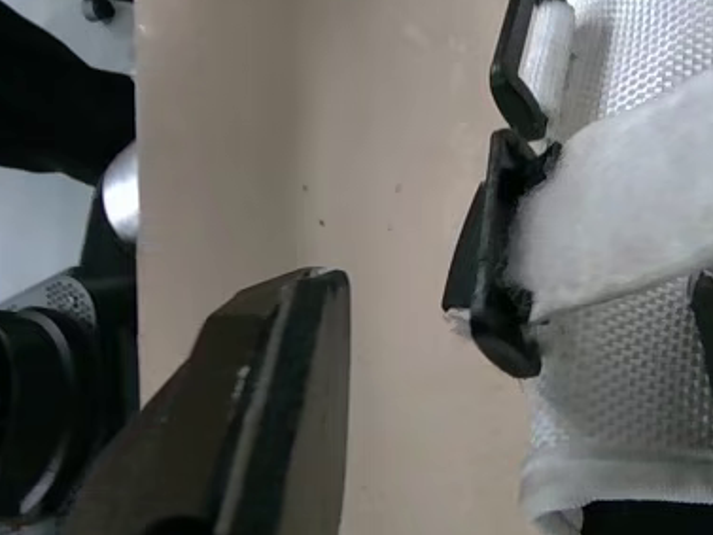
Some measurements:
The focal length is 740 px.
What depth does the camera see the point at x=710, y=486 at?
[1] 7.0 inches
[2] 3.7 inches
[3] 2.0 inches
Answer: 2
Tell me the distance from the camera to the point at x=657, y=367.
[1] 2.3 inches
[2] 3.9 inches
[3] 6.9 inches
Answer: 2
Looking at this photo, what's the depth of the point at x=333, y=339?
[1] 13.4 inches
[2] 3.5 inches
[3] 1.8 inches
[4] 6.9 inches
Answer: 2
what is distance of the point at x=144, y=55 to the camera
[1] 20.0 inches
[2] 10.7 inches
Answer: 2
